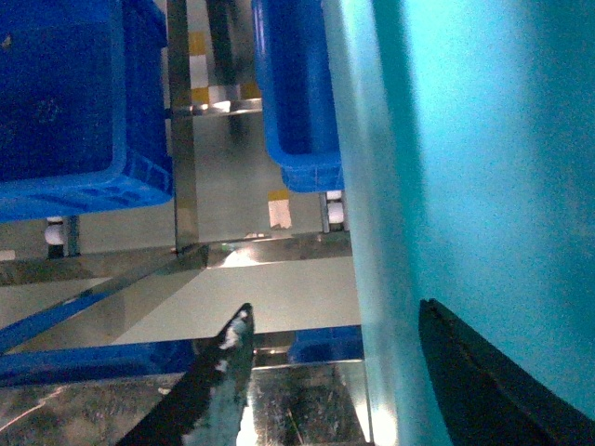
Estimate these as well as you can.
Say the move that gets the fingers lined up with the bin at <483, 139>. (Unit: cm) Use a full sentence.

Aligning the claw with the bin at <483, 139> in the gripper's frame takes 6.8cm right and 2.3cm up.

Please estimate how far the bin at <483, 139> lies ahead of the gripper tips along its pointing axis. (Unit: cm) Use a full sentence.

The axial distance from the jaws to the bin at <483, 139> is 8.0cm.

